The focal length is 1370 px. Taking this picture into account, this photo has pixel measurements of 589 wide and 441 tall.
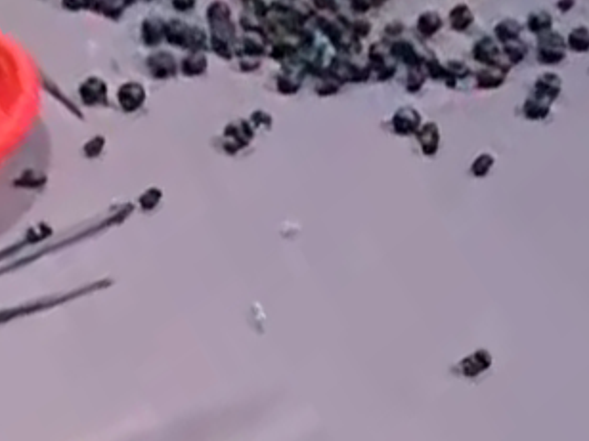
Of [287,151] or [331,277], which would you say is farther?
[287,151]

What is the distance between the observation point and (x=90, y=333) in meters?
0.60

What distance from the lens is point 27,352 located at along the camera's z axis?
0.59m

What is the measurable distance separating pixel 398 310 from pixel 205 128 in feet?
0.66

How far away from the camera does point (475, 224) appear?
26.24 inches

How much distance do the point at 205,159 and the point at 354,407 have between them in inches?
8.63

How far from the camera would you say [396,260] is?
63.5 centimetres

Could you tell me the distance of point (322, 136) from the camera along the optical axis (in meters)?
0.75

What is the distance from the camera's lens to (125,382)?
0.57 meters

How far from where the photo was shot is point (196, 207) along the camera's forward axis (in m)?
0.69

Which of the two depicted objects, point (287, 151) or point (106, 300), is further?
point (287, 151)

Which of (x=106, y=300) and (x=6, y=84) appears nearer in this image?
(x=106, y=300)

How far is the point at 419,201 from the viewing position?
0.69 m

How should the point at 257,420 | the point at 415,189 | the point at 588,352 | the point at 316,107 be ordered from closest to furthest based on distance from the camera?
the point at 257,420, the point at 588,352, the point at 415,189, the point at 316,107

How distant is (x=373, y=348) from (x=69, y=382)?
0.13m

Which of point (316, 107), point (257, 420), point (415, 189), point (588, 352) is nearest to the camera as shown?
point (257, 420)

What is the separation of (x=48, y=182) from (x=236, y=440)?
22.7 cm

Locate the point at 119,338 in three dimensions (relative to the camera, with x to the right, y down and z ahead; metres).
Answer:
(-0.075, 0.051, 0.598)

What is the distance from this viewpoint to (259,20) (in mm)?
875

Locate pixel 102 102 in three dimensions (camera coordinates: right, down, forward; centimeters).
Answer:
(-11.1, -6.8, 78.8)

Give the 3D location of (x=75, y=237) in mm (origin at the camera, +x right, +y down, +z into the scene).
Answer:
(-106, 8, 668)

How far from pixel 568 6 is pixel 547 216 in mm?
275

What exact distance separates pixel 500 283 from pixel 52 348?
201 mm
